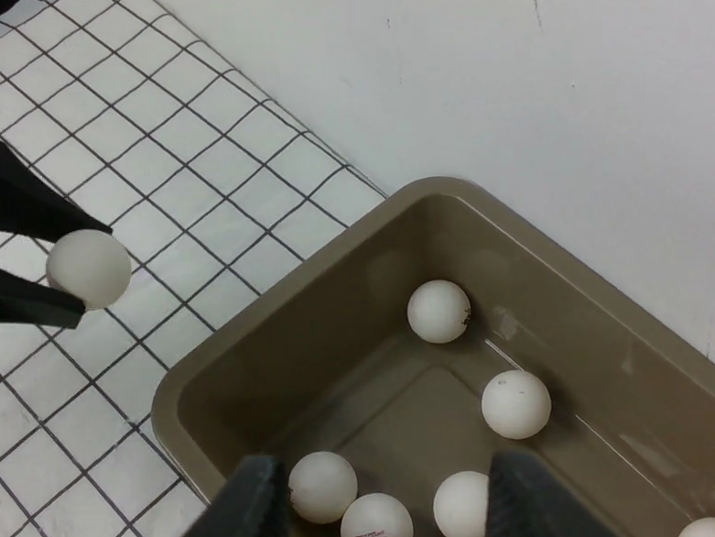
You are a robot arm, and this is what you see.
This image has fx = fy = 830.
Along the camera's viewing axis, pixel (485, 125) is 0.45 m out.
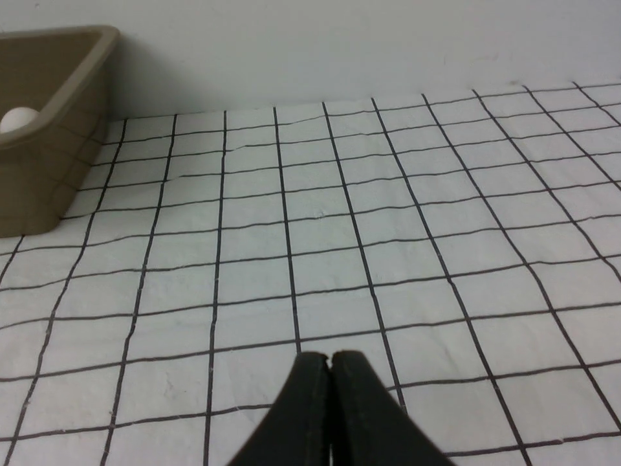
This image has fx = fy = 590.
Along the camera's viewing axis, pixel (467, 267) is 0.36 m out.
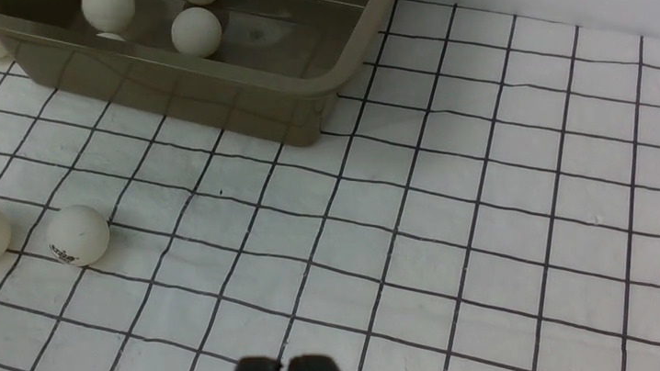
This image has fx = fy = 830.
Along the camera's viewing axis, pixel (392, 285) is 0.53 m out.
